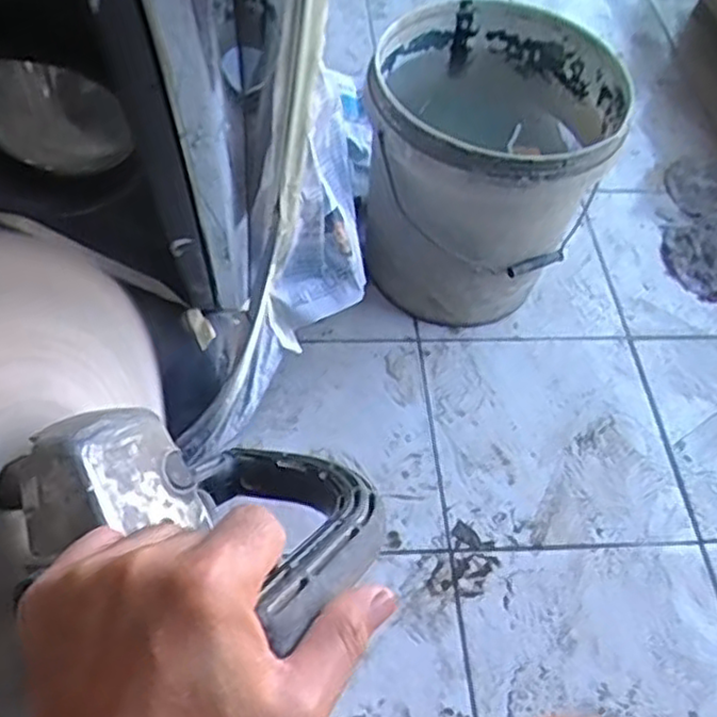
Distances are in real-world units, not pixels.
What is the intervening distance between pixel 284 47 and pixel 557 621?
64.1cm

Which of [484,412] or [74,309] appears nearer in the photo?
[74,309]

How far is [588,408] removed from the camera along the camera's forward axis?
972 millimetres

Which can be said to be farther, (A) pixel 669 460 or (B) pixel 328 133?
(A) pixel 669 460

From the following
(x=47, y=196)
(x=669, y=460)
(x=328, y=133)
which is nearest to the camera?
(x=47, y=196)

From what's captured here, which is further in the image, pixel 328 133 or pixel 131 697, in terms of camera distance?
pixel 328 133

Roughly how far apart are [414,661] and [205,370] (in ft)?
1.412

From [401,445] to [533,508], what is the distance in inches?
6.76

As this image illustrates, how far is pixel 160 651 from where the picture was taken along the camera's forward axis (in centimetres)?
24.3

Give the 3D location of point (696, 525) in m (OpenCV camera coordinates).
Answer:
(0.401, 0.199, 0.902)

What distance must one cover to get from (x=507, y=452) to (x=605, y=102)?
1.384 ft

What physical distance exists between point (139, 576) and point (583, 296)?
3.002 ft

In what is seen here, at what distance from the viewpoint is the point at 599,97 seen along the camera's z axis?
0.869 m

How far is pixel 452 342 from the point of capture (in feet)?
3.327

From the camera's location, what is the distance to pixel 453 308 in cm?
99.2

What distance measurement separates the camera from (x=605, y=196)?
117.1 cm

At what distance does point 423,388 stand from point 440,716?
1.268 ft

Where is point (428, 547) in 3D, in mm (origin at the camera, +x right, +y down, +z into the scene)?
(80, 215, 855)

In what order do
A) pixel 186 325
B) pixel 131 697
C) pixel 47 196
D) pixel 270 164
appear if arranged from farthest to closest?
pixel 270 164, pixel 186 325, pixel 47 196, pixel 131 697

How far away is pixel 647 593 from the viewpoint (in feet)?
2.766

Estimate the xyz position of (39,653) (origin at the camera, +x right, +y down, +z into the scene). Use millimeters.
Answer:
(-113, 105, 262)

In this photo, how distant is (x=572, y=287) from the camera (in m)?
1.066

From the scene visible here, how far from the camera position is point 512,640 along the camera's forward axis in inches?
31.57
